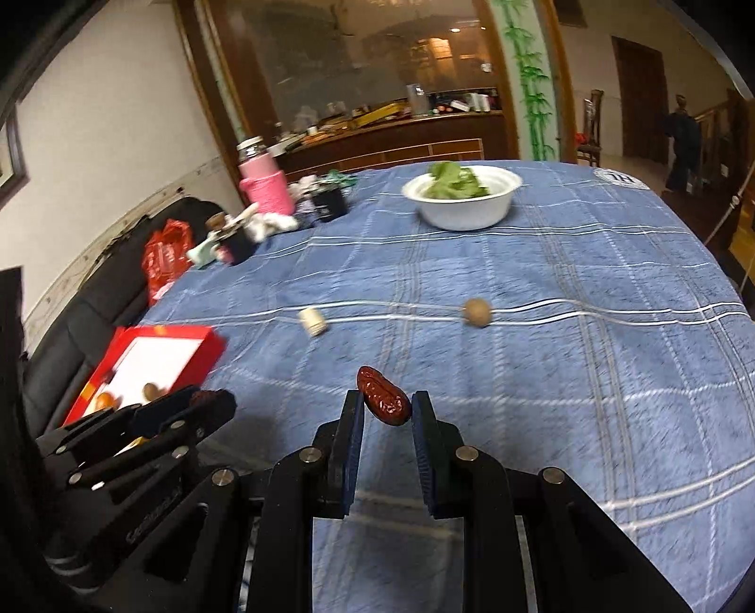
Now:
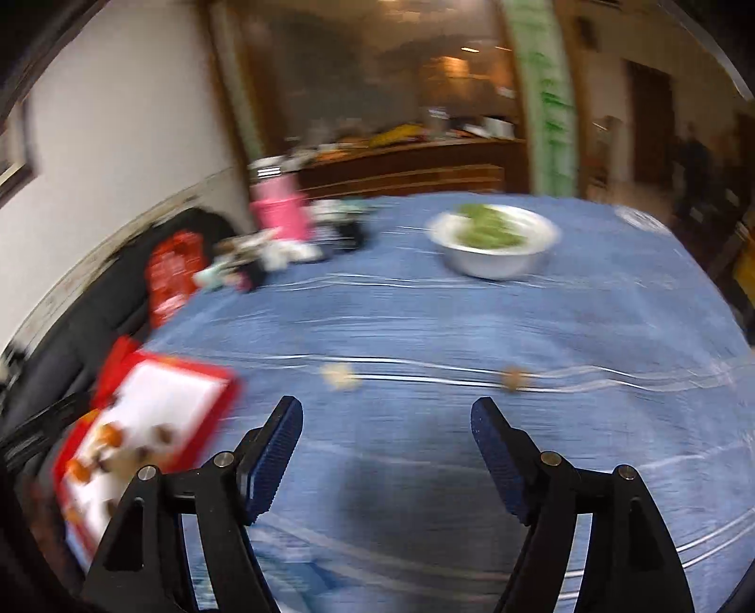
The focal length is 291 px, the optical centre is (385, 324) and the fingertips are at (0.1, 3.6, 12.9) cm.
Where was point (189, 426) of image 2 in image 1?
[174, 382]
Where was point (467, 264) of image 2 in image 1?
[435, 217]
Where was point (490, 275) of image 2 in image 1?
[458, 226]
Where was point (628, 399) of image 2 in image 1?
[601, 332]
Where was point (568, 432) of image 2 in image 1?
[533, 362]
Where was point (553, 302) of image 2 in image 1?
[519, 247]
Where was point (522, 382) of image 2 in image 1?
[484, 316]
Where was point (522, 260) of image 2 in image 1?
[485, 209]
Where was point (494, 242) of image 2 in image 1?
[458, 194]
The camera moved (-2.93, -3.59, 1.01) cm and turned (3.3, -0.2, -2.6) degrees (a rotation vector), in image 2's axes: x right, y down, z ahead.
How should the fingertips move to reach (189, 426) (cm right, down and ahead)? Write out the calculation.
Same point in image 1: (174, 382)
Lens distortion: too large to triangulate
Depth ~ 23.4 cm
Right of the camera ~ -19.9 cm
Down from the camera ~ 10.3 cm
From the fingertips = (right, down, depth) - fingertips = (-19.9, 10.3, 23.4) - (0.1, 3.6, 12.9) = (-20.0, 6.7, 10.5) cm
If I closed now, would that point be between the fingertips? no
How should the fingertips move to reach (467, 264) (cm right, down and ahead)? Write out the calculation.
Same point in image 1: (435, 217)
Lens distortion: small
With the camera's turn undone = (435, 217) rotated by (-3.3, 0.2, 2.6) degrees = (439, 238)
Parallax in x = 439 - 467 = -28 px
Pixels from centre = 439 - 385 = 54 px
Depth = (focal length * move right - pixels from centre * move ahead) / parallax = (291 * (-2.93) - 54 * 1.01) / (-28) = (-852.63 - 54.54) / (-28) = -907.17 / (-28) = 32.4 cm
Right of the camera ~ 9.6 cm
Down from the camera ~ -7.0 cm
From the fingertips = (right, down, depth) - fingertips = (9.6, -7.0, 32.4) - (0.1, 3.6, 12.9) = (9.5, -10.6, 19.5) cm
If I closed now, would that point be between the fingertips? no
